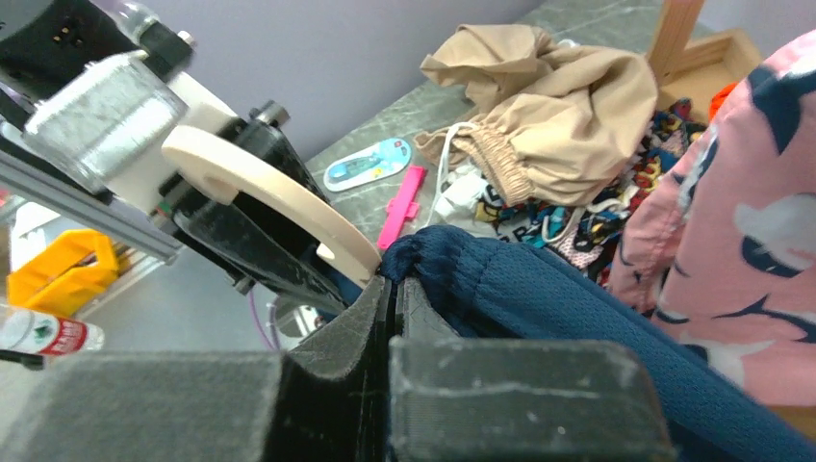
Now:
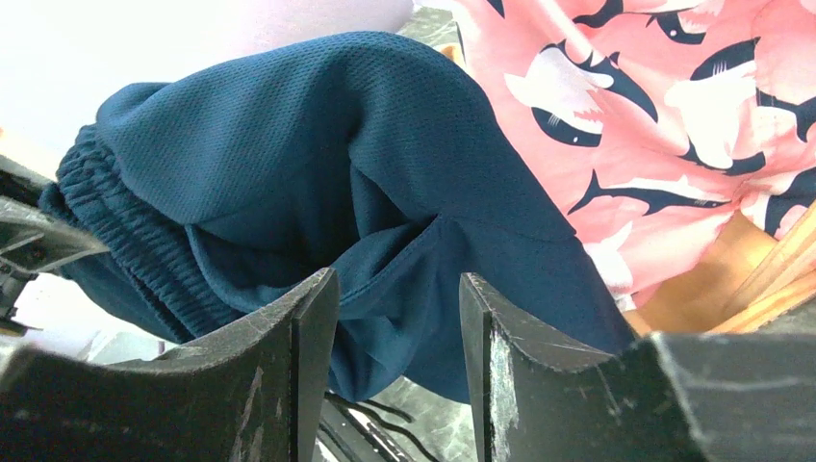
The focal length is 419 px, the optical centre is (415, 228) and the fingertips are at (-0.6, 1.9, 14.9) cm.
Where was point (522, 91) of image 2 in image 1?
[746, 220]
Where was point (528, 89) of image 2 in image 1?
[756, 220]
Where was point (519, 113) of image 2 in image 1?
[727, 237]
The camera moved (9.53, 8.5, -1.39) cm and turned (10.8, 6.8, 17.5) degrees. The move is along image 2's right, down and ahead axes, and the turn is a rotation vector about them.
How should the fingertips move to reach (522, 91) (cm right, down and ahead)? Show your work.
Match in image 1: (746, 220)
Lens distortion: small
With the camera's turn undone = (746, 220) rotated by (-10.8, -6.8, -17.5) degrees = (666, 212)
Parallax in x = 666 - 522 = 144 px
Pixels from centre = 666 - 415 = 251 px
Depth = (focal length · move right - pixels from centre · move ahead) / parallax = (419 · 9.53 - 251 · (-1.39)) / 144 = (3993.07 - (-348.89)) / 144 = 4341.96 / 144 = 30.2 cm
Right of the camera = (x - centre x) · depth / focal length = (522 - 415) · 30.2 / 419 = 7.7 cm
Down from the camera = (y - centre y) · depth / focal length = (91 - 228) · 30.2 / 419 = -9.9 cm
From the fingertips = (right, down, depth) - fingertips = (7.7, -9.9, 30.2) - (-0.6, 1.9, 14.9) = (8.3, -11.8, 15.3) cm
Between the fingers? no
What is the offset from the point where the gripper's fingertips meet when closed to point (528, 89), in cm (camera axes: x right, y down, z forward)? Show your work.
Match in image 1: (756, 220)
Lens distortion: small
With the camera's turn undone = (756, 220) rotated by (-10.8, -6.8, -17.5) degrees = (674, 209)
Parallax in x = 674 - 528 = 146 px
Pixels from centre = 674 - 415 = 259 px
Depth = (focal length · move right - pixels from centre · move ahead) / parallax = (419 · 9.53 - 259 · (-1.39)) / 146 = (3993.07 - (-360.01)) / 146 = 4353.08 / 146 = 29.8 cm
Right of the camera = (x - centre x) · depth / focal length = (528 - 415) · 29.8 / 419 = 8.0 cm
Down from the camera = (y - centre y) · depth / focal length = (89 - 228) · 29.8 / 419 = -9.9 cm
From the fingertips = (right, down, depth) - fingertips = (8.0, -9.9, 29.8) - (-0.6, 1.9, 14.9) = (8.6, -11.8, 14.9) cm
Between the fingers? no
